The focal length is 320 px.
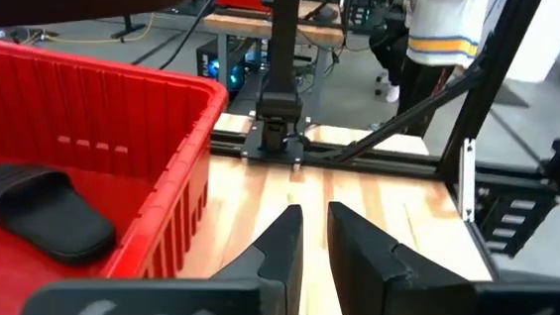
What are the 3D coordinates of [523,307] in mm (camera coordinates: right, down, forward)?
(27, 17, 34)

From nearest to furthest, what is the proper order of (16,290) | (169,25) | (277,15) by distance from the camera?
(16,290)
(277,15)
(169,25)

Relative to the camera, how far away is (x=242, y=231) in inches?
20.49

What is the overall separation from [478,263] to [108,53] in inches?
151.43

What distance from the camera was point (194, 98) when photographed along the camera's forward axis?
1.594ft

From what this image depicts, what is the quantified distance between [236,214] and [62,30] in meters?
4.499

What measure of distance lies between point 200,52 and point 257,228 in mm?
2145

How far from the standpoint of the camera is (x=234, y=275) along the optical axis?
0.061m

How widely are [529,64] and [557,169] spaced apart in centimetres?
438.3

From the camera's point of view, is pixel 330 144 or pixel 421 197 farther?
pixel 330 144

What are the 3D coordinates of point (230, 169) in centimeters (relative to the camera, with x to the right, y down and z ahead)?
(-10.1, 2.6, 65.9)

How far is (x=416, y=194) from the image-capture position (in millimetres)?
638

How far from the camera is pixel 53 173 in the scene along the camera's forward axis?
476 millimetres

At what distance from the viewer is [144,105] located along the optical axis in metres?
0.501

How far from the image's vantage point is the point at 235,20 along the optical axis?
178.6 centimetres

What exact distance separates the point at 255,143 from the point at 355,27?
147.9 centimetres

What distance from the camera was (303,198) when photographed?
0.602m

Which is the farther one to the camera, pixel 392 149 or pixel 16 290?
pixel 392 149

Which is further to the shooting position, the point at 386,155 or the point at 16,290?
the point at 386,155

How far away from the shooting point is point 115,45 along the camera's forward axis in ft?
11.992

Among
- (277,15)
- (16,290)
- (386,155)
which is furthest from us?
(386,155)

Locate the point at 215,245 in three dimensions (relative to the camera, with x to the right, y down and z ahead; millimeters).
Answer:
(-98, 135, 492)
